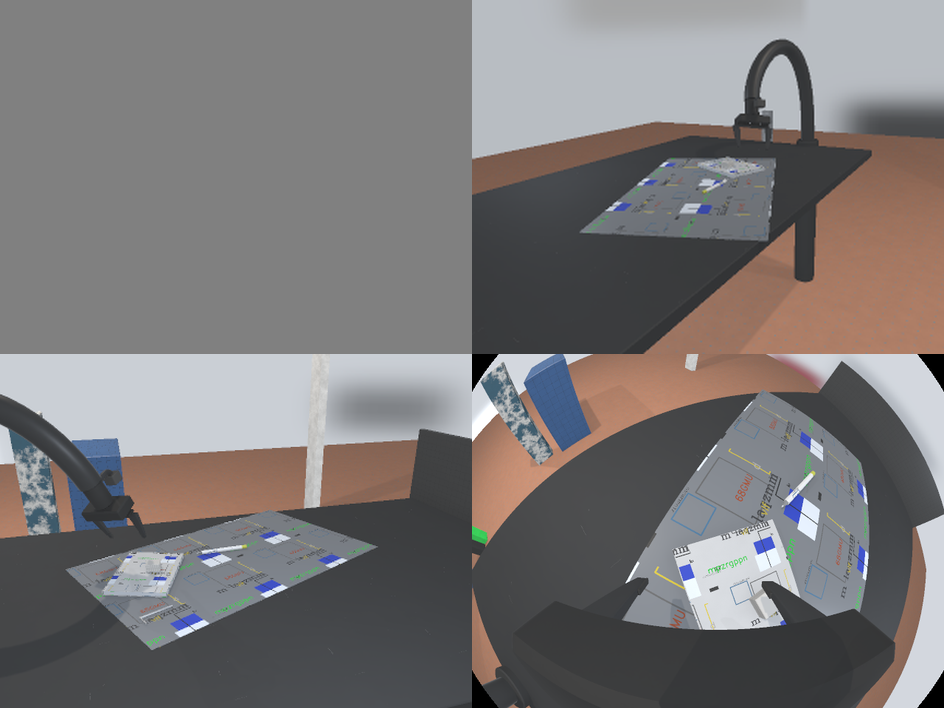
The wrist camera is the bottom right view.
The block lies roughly 8.5cm from the fingertips.
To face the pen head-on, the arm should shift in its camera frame up.
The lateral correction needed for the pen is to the right.
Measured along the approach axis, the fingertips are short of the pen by 14.0cm.
